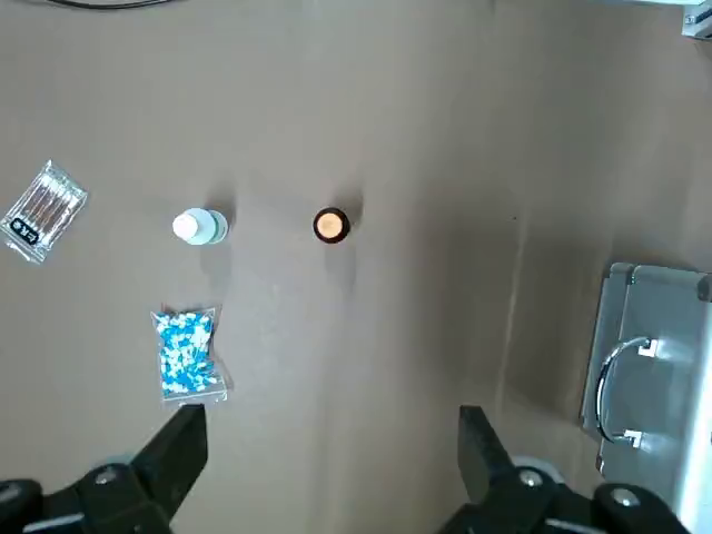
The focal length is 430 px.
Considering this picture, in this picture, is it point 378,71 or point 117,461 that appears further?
point 117,461

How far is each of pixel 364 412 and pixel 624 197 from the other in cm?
47.8

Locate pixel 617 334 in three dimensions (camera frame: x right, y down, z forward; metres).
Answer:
(0.321, 0.075, 0.528)

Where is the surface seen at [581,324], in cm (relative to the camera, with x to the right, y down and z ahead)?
(32.1, 7.4, 61.7)

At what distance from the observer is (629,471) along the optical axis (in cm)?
44.7

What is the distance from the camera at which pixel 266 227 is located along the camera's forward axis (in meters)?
0.599

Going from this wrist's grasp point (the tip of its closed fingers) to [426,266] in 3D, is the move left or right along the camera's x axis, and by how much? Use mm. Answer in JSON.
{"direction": "right", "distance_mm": 105}

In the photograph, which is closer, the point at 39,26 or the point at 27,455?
the point at 39,26

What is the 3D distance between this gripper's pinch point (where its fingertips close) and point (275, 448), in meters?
0.528

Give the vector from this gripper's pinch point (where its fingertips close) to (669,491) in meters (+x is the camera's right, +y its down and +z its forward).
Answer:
(0.286, 0.144, 0.227)

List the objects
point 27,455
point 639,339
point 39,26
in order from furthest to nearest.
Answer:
point 27,455
point 39,26
point 639,339

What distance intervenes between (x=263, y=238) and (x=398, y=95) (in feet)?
0.886

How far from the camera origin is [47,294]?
60.4 centimetres

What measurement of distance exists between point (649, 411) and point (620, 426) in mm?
55

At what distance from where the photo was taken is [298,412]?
2.047 feet

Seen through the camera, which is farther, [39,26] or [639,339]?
[39,26]

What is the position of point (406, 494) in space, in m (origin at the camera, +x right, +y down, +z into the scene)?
(0.072, 0.329, 0.637)

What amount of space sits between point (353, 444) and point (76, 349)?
42.0 cm

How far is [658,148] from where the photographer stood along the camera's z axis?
0.595 meters

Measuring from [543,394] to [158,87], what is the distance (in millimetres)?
691

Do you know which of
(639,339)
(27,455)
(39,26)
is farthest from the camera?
(27,455)

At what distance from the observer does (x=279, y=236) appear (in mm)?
601

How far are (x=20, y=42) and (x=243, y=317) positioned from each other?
47.0cm

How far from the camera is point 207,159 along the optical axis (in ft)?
1.934

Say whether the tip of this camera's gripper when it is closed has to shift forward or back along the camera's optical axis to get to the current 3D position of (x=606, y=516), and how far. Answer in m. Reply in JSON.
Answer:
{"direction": "back", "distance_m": 0.069}

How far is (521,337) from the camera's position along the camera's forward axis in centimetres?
61.8

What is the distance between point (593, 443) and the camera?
633 millimetres
